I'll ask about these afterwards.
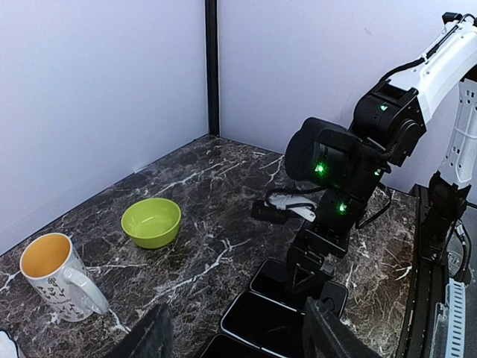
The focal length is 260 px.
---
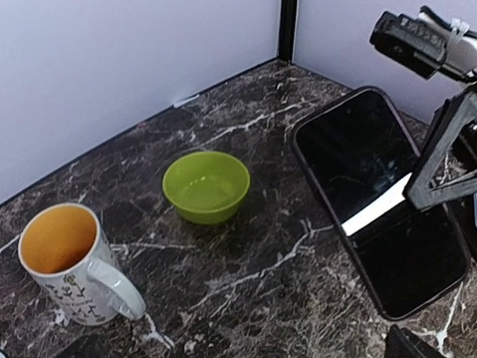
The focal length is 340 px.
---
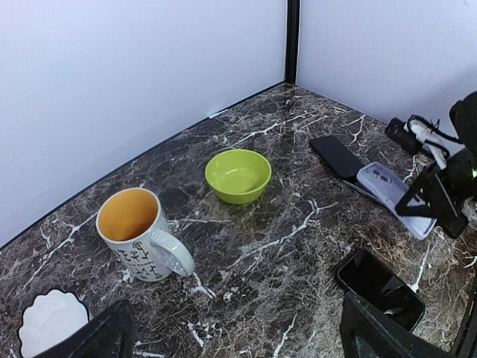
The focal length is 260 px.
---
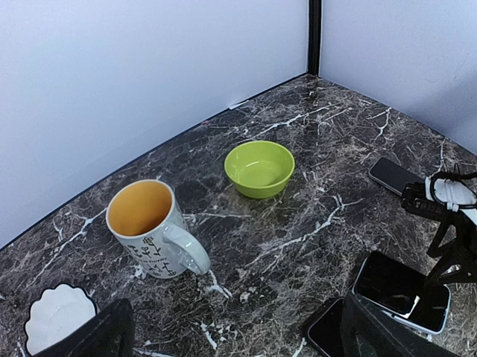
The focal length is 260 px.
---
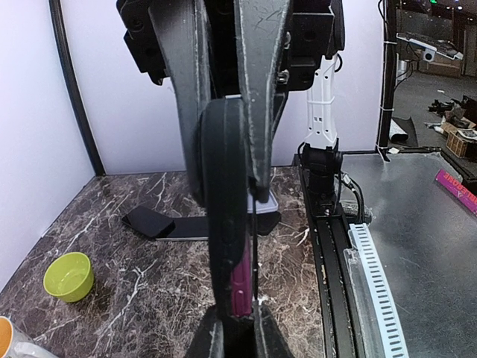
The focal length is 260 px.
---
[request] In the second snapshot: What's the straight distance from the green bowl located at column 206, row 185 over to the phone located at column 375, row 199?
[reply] Approx. 30.8 cm
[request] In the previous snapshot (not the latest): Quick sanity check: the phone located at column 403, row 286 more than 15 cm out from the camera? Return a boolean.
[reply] True
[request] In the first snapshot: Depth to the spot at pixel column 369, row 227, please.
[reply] Approx. 48.4 cm
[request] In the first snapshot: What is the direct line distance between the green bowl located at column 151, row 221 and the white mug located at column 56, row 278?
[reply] Approx. 24.8 cm
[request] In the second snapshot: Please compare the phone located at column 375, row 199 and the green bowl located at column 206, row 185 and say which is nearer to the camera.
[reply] The phone
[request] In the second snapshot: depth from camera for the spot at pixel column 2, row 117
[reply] Approx. 43.5 cm
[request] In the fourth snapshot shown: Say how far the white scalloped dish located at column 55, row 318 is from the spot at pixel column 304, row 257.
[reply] Approx. 38.7 cm
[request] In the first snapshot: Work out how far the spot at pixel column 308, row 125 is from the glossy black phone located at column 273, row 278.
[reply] Approx. 24.8 cm
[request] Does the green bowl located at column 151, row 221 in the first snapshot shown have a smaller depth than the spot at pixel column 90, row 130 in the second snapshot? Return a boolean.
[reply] True
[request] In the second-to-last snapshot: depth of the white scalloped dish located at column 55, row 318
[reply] Approx. 28.2 cm
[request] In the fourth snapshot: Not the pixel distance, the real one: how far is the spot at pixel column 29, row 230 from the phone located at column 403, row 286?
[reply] Approx. 70.5 cm
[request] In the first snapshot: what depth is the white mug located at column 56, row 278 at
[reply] Approx. 25.3 cm
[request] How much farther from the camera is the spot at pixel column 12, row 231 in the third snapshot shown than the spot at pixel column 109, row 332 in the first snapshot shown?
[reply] 11.8 cm
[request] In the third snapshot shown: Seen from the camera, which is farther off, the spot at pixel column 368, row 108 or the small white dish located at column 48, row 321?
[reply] The spot at pixel column 368, row 108
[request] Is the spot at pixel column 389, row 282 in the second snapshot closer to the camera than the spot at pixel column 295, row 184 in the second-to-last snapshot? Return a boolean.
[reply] True
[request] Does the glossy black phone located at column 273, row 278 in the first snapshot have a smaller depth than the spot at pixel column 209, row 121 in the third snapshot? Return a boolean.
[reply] True
